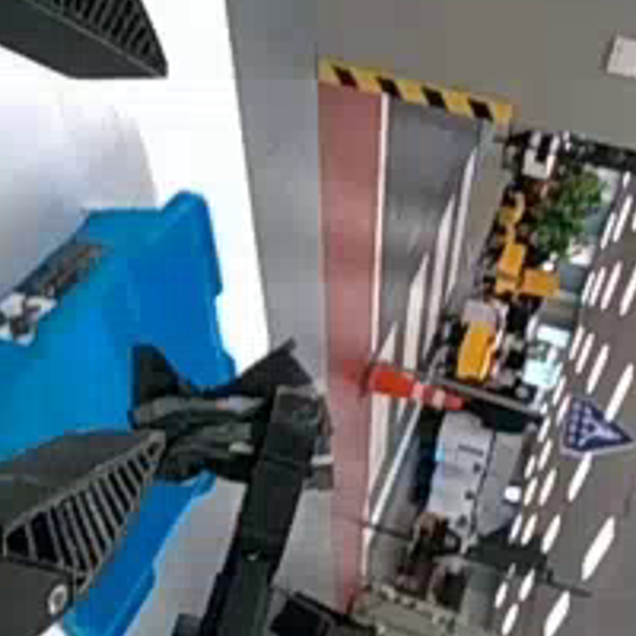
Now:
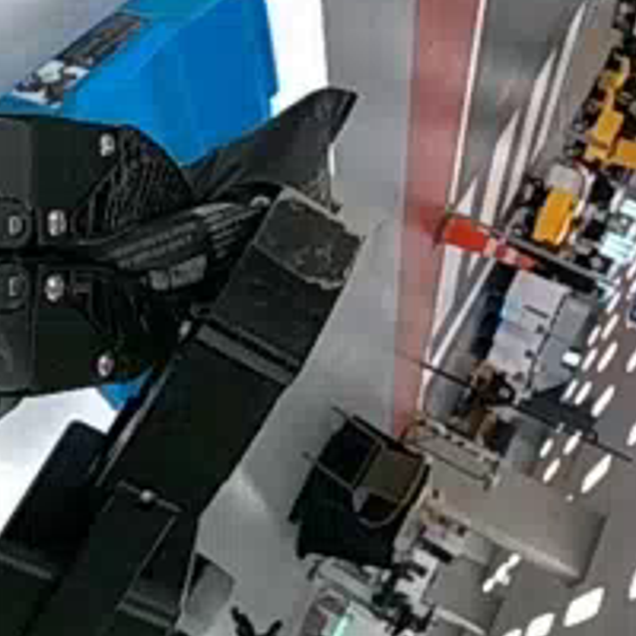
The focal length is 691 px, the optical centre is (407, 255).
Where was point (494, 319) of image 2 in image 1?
[429, 464]
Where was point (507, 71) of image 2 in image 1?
[412, 219]
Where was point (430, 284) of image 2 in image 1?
[362, 437]
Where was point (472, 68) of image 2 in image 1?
[379, 221]
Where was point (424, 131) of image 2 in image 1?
[340, 286]
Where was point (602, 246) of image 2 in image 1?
[525, 374]
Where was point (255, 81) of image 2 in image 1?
[202, 285]
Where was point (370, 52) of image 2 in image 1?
[285, 216]
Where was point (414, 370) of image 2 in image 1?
[354, 531]
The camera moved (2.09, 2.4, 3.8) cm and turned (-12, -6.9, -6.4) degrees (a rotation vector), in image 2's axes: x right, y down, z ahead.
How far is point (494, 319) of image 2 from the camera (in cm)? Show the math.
Match in image 1: (429, 464)
Lens distortion: small
Without the rotation = (429, 464) rotated by (12, 6.9, 6.4) degrees = (496, 320)
Parallax in x = 496 − 494 = 2 px, too small to triangulate
Depth by eye ≈ 826.6 cm
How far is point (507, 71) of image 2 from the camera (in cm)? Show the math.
Match in image 1: (412, 219)
Lens distortion: small
Without the rotation = (412, 219) rotated by (12, 6.9, 6.4) degrees = (510, 75)
Parallax in y = 75 − 71 = 4 px, too small to triangulate
Depth by eye ≈ 498.6 cm
